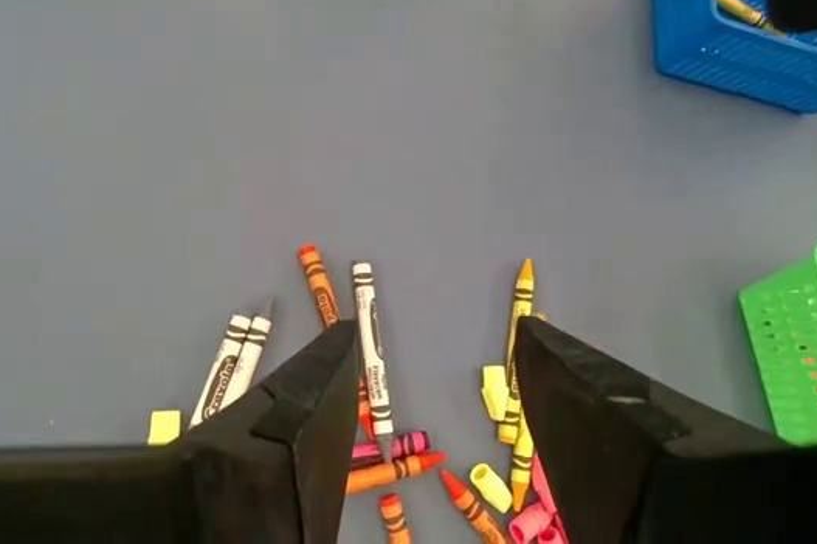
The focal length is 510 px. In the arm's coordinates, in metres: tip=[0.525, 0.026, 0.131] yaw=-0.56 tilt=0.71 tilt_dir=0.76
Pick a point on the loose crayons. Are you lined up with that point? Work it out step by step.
Loose crayons: pixel (375, 372)
Where the gripper would land if lowered vertically: (351, 392)
Gap right in the image: about 0.009 m
Gap up in the image: about 0.008 m
Image right, in the arm's axes = (cos(yaw), sin(yaw)) = (cos(-0.56), sin(-0.56)) = (0.847, -0.531)
Image up, in the arm's axes = (-sin(yaw), cos(yaw)) = (0.531, 0.847)
Move = gap right * image right + gap up * image up = 0.009 * (0.847, -0.531) + 0.008 * (0.531, 0.847) = (0.012, 0.002) m
New position = tip + move = (0.525, 0.026) + (0.012, 0.002) = (0.537, 0.028) m
Distance to move = sqrt(0.012^2 + 0.002^2) = 0.012 m
Lined up (within 0.02 m)? 0.012 < 0.02, so yes
